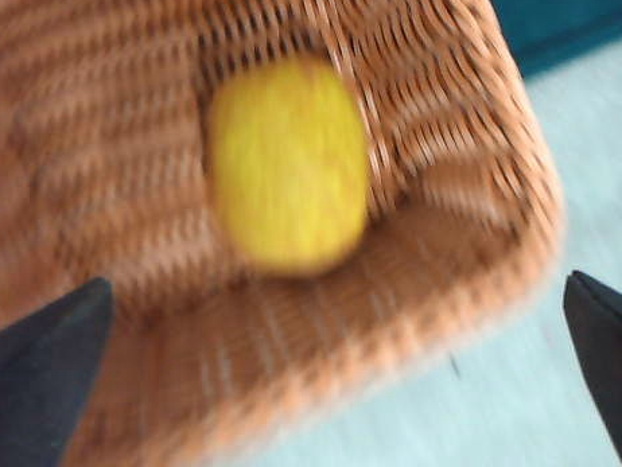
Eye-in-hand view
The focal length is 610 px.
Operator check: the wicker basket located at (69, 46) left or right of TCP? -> left
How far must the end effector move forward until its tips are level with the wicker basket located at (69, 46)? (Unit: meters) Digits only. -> 0.120
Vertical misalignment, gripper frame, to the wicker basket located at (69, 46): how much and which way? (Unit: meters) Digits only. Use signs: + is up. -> 0.026
